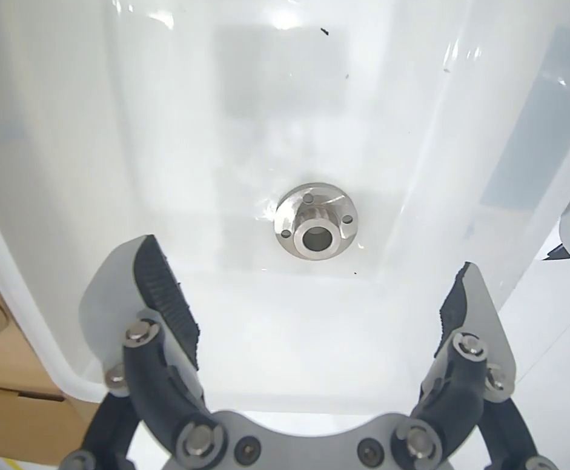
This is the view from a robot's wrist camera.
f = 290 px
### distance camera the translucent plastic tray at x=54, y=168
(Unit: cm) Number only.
19.0

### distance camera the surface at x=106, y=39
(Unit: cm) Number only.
15.2

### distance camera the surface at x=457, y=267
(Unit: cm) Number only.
22.1

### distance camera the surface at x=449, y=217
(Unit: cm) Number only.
19.8

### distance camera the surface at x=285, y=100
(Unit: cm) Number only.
16.3

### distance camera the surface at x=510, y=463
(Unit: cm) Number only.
5.8

